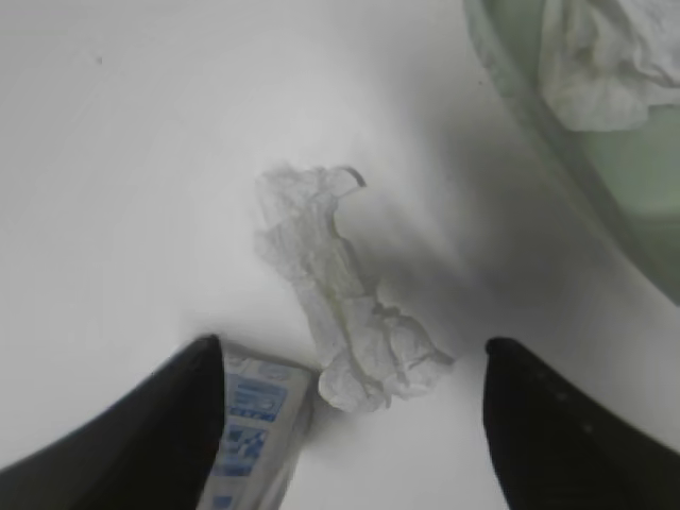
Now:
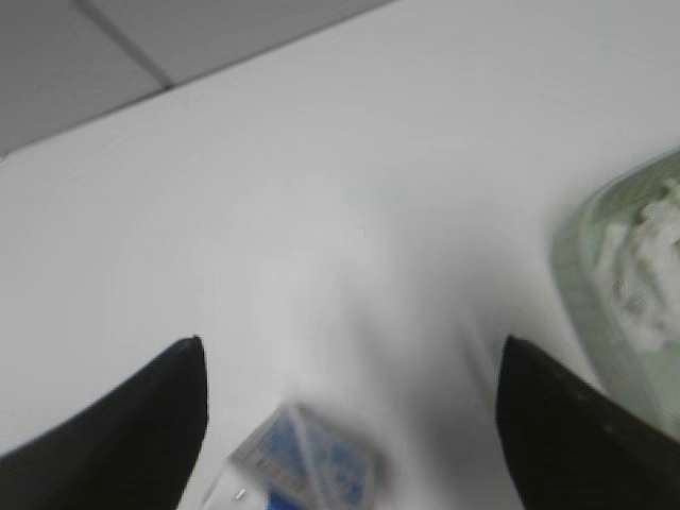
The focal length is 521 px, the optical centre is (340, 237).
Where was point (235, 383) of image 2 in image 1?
hidden
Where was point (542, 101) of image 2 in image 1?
out of view
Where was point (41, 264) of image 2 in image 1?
out of view
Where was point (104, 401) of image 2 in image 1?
on the gripper
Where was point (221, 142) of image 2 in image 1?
out of view
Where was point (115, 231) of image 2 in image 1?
out of view
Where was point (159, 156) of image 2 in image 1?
out of view
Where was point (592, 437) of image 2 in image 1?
on the gripper
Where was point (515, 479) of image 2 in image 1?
on the gripper
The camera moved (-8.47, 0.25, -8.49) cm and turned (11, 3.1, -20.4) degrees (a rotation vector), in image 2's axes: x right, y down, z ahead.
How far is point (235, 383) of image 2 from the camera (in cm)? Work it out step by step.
Match in image 1: hidden, so can't triangulate
Depth ≈ 34.0 cm
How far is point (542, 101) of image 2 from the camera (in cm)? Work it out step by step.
Match in image 1: out of view, so can't triangulate
Depth ≈ 32.5 cm
